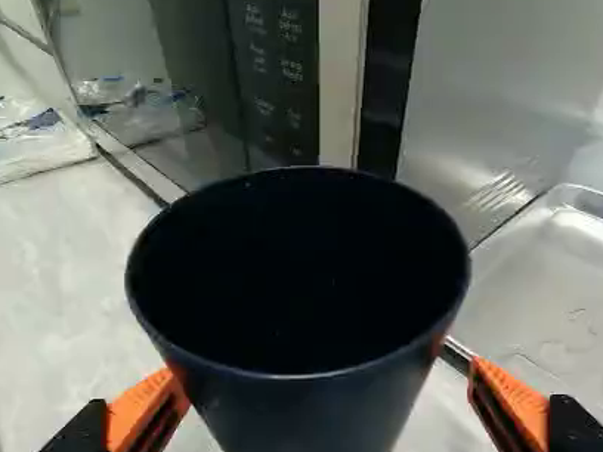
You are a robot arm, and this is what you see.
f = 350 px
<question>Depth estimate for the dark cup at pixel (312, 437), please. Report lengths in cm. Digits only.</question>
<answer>7.6</answer>
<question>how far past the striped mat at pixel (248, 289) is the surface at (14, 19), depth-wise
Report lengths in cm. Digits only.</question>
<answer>can't see any striped mat</answer>
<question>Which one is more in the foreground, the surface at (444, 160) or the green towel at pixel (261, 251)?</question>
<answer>not in the image</answer>
